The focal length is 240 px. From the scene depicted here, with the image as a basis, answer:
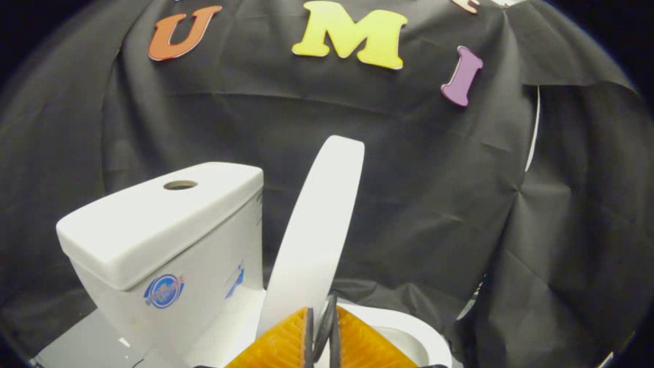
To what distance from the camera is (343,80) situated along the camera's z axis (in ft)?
2.591

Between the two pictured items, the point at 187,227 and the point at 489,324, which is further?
the point at 489,324

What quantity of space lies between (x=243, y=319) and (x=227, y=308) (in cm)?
11.4

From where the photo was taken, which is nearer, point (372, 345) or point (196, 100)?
point (372, 345)

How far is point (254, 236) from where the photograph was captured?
17.22 inches

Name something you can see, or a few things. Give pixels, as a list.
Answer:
- white floor panel (82,349)
- toilet lid (317,228)

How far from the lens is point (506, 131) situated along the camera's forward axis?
0.765 metres

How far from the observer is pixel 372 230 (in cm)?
102.1

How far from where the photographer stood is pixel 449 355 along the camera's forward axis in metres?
0.333

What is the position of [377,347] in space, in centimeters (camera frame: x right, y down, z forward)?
(2.3, 8.1, 7.9)

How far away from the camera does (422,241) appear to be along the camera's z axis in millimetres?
992

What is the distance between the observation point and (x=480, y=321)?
76.3cm

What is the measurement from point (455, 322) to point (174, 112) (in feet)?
6.000

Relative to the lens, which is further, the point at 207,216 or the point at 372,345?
the point at 207,216

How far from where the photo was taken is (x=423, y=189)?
3.081 feet

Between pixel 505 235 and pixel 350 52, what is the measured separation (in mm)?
1078

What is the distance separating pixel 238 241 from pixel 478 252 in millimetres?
1043

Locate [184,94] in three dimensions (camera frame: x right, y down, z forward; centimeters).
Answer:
(-56.5, -44.3, 76.6)
